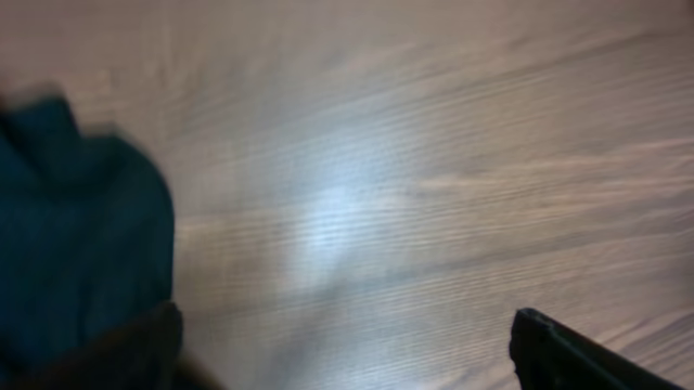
Distance the end effector must still advance to draw level with the dark fabric at (88, 210)? Measure in inches. Format: JSON

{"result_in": 5.6}

On which side, left or right, of the fingers is the dark fabric at (88, 210)? Format: JSON

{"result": "left"}

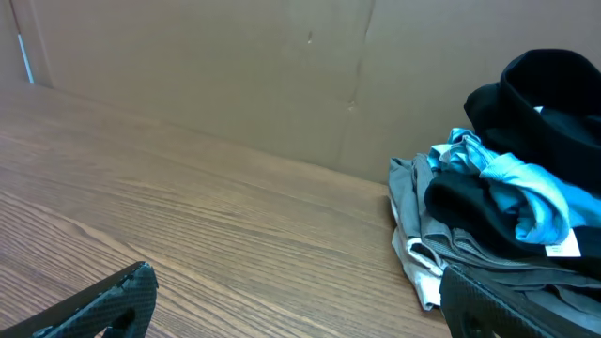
Distance the end effector must still advance to draw level with the black fabric at (549, 79)? Measure in inches. Format: JSON

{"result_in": 10.8}

On which side, left or right, of the fingers is the black fabric at (549, 79)? Format: JSON

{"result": "right"}

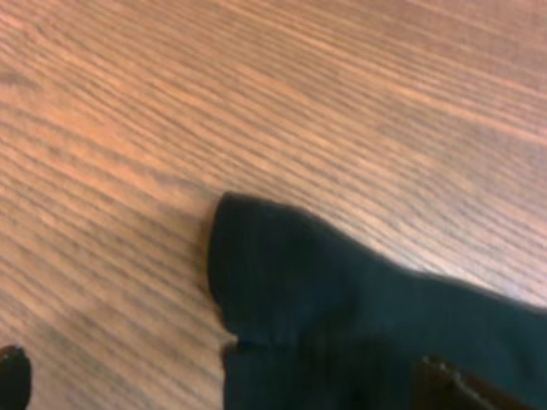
Distance the end effector must still advance to draw level with the black fabric at (338, 319)? Measure in inches. Format: JSON

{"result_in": 2.1}

On which side, left or right, of the fingers is the black fabric at (338, 319)? Format: JSON

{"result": "right"}

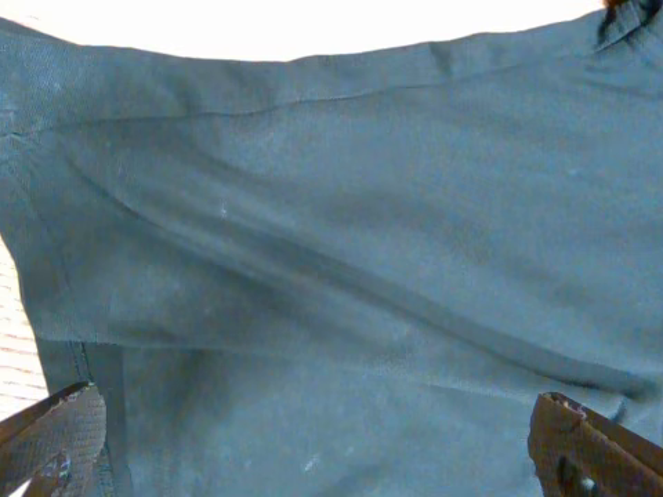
Distance the end effector must still advance to draw level with the dark fabric at (350, 247)? Measure in inches. Format: JSON

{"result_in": 5.8}

On which side, left or right, of the fingers is the dark fabric at (350, 247)? Format: JSON

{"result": "right"}

